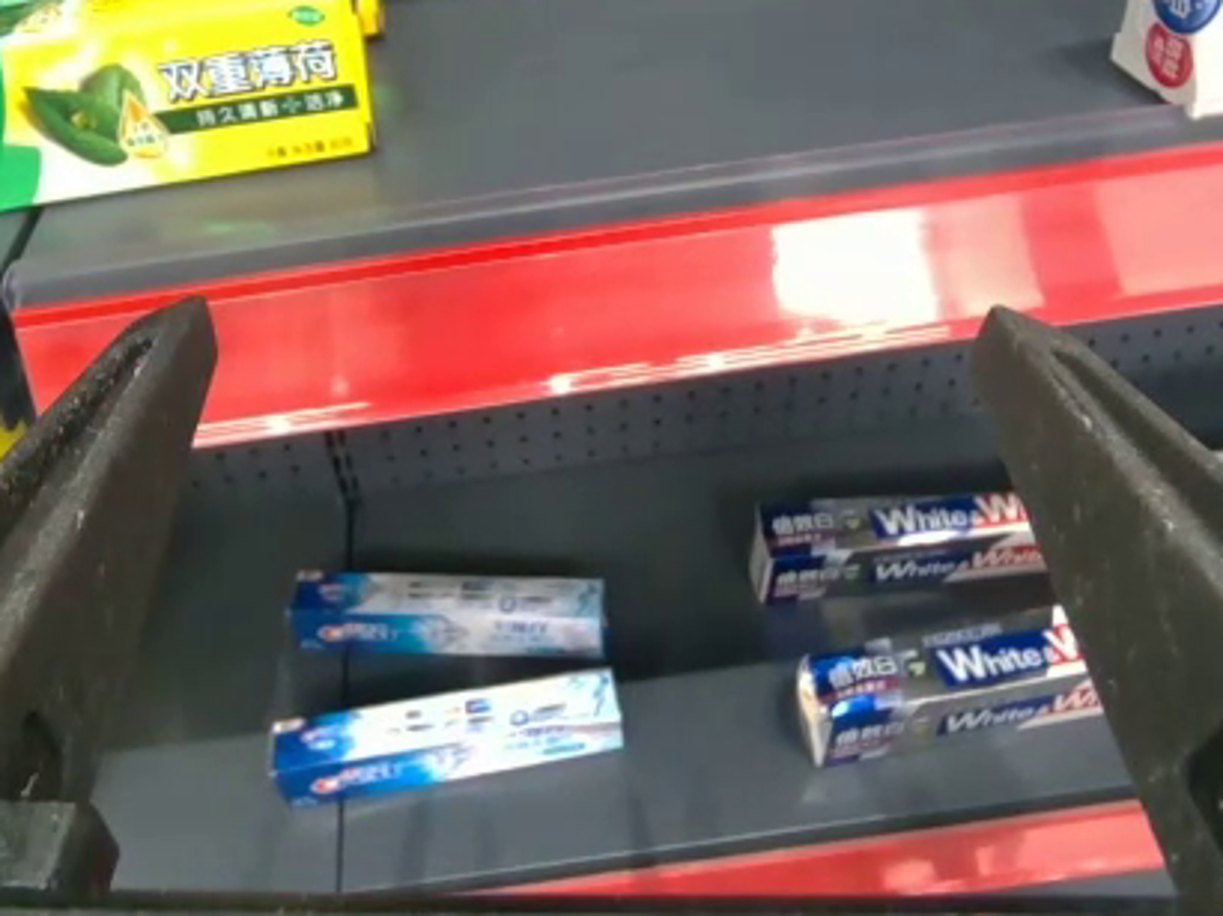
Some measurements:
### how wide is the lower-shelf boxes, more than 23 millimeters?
Yes.

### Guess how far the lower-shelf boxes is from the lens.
595 millimeters.

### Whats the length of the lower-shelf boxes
193 millimeters.

